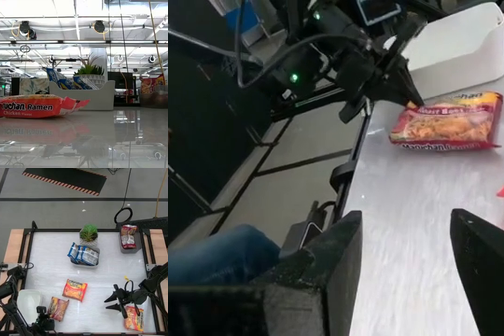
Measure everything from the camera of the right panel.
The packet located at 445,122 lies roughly 277 millimeters from the fingertips.
